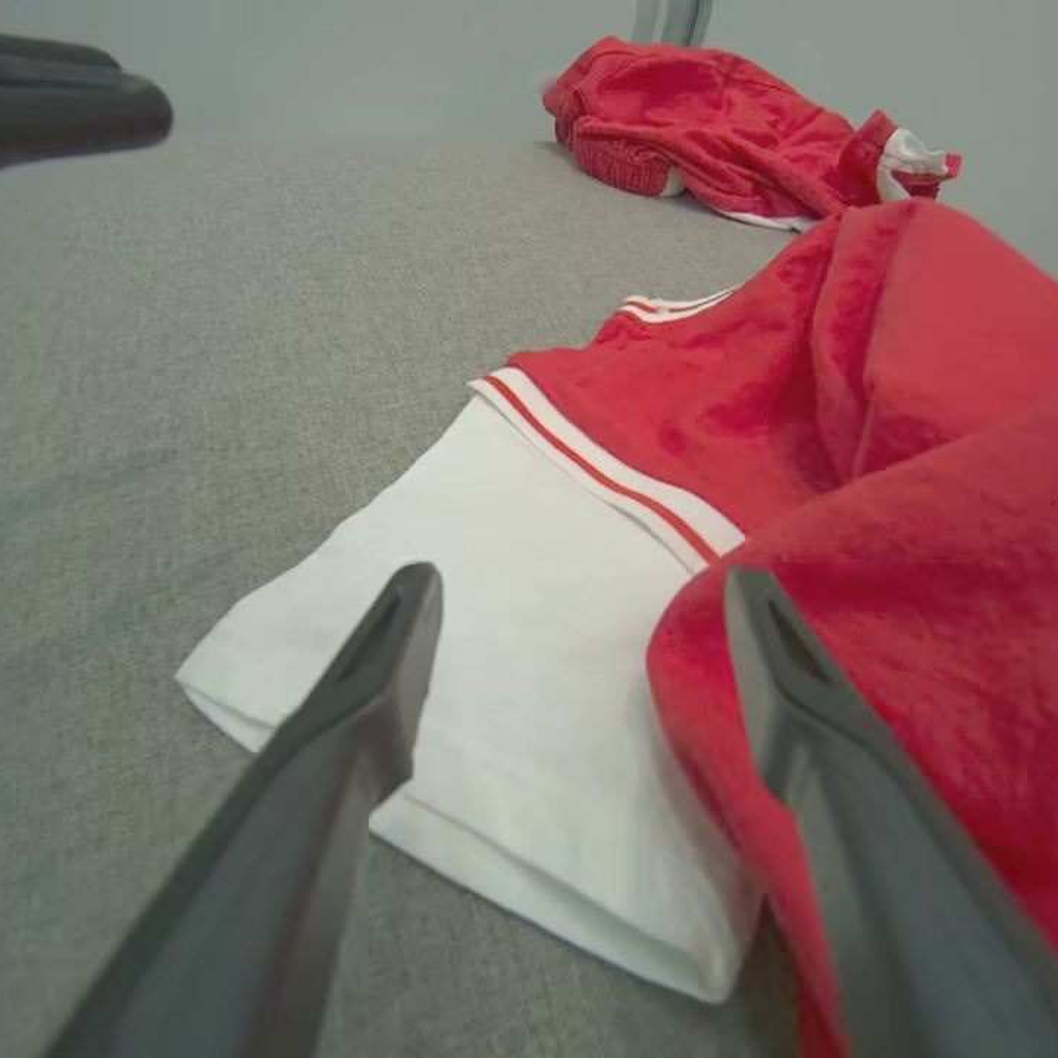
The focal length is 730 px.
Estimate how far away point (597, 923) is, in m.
0.140
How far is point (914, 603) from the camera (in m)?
0.124
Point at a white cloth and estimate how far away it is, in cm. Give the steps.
Position in the image: (529, 663)
Opposite edges: (426, 864), (685, 543)
Size in the image = √((685 − 426)² + (864 − 543)²) = 412 px
Physical size ≈ 10.4 cm
Depth = focal length × physical size / size in the image = 730 × 10.4 / 412 = 18.4 cm
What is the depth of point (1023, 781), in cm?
10.8
